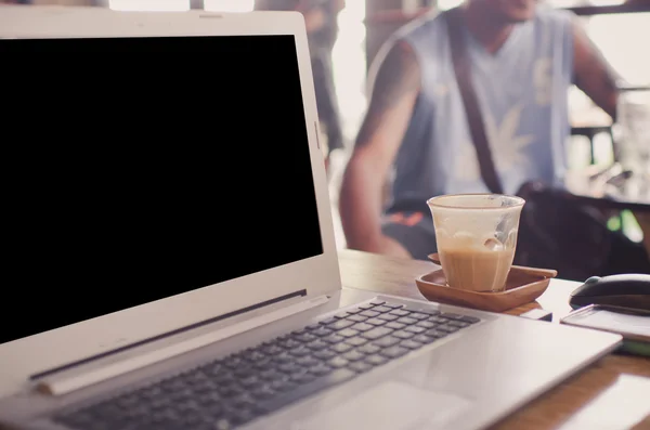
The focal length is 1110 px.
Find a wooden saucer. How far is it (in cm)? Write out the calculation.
Position in the image: (488, 301)
Edge pixels: (420, 290), (547, 287)
Apparent size = √((547 − 420)² + (290 − 287)²) = 127 px
Actual size ≈ 10.9 cm
Depth = focal length × actual size / apparent size = 1110 × 10.9 / 127 = 95.3 cm
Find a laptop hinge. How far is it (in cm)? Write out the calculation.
Position in the image: (161, 354)
Edge pixels: (38, 389), (328, 298)
Apparent size = √((328 − 38)² + (389 − 298)²) = 304 px
Actual size ≈ 21.6 cm
Depth = focal length × actual size / apparent size = 1110 × 21.6 / 304 = 78.9 cm
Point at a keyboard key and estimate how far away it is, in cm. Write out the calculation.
Position in the image: (308, 389)
Edge pixels: (261, 407), (354, 372)
Apparent size = √((354 − 261)² + (407 − 372)²) = 99 px
Actual size ≈ 6.7 cm
Depth = focal length × actual size / apparent size = 1110 × 6.7 / 99 = 75.1 cm
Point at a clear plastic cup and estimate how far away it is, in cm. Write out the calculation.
Position in the image: (476, 238)
Edge pixels: (473, 194), (480, 290)
Apparent size = √((480 − 473)² + (290 − 194)²) = 96 px
Actual size ≈ 8.4 cm
Depth = focal length × actual size / apparent size = 1110 × 8.4 / 96 = 97.1 cm
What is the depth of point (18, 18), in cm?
78.2
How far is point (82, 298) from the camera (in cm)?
79.8
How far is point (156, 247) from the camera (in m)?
0.84
